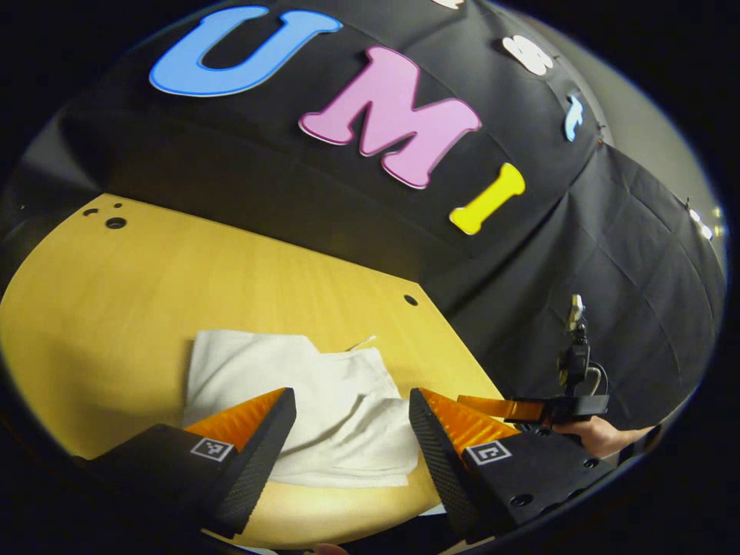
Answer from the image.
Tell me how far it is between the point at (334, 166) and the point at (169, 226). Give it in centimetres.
Around 41.2 cm, point to point.
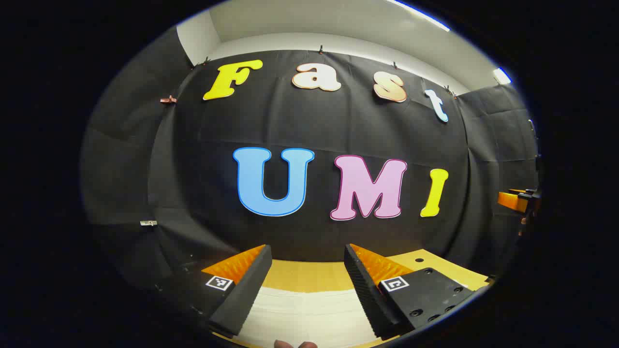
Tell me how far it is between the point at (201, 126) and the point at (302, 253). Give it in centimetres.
Around 83.5 cm, point to point.
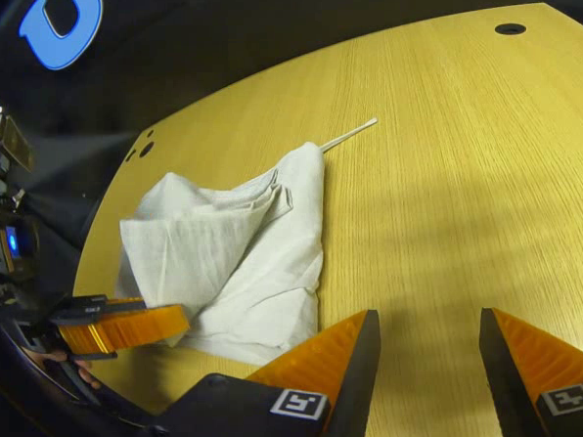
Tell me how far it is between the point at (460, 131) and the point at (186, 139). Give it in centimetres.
Around 55.4 cm, point to point.
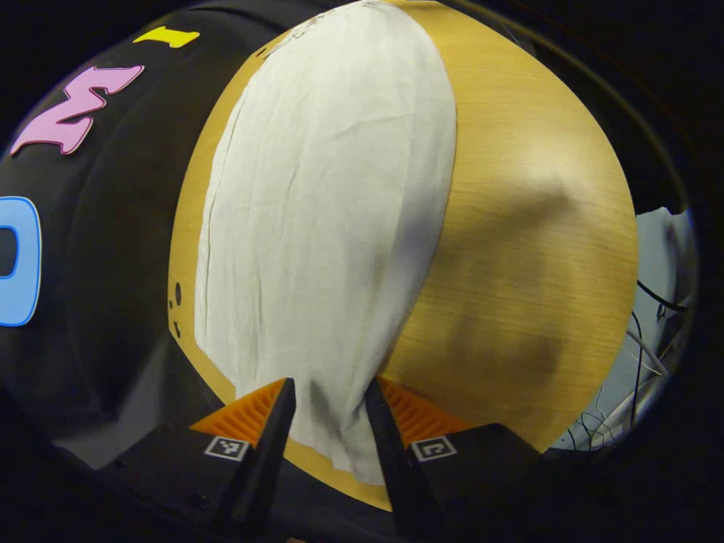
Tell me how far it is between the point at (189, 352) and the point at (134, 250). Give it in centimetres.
Around 35.1 cm, point to point.
